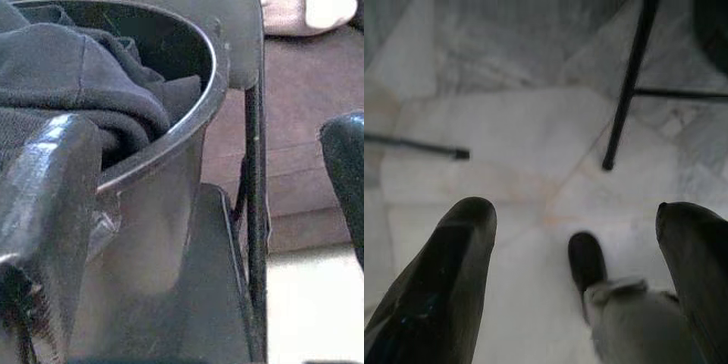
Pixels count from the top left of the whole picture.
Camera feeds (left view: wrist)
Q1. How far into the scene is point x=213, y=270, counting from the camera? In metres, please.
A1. 0.545 m

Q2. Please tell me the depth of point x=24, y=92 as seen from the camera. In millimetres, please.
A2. 210 mm

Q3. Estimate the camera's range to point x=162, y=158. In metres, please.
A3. 0.211 m

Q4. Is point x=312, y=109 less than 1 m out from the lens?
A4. yes

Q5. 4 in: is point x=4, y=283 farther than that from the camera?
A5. no

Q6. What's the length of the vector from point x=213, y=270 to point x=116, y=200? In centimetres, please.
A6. 36.4 cm

